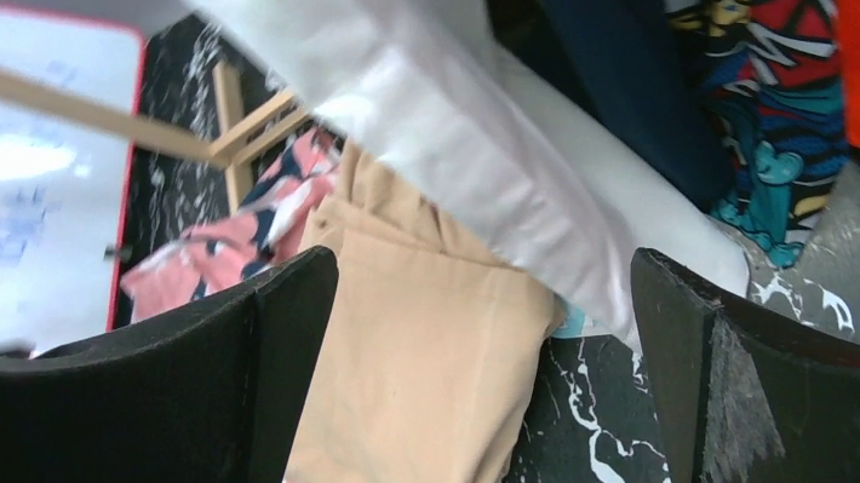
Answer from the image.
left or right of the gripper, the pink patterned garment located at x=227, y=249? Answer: Left.
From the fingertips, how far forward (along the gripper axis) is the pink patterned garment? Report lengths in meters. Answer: 0.204 m or so.
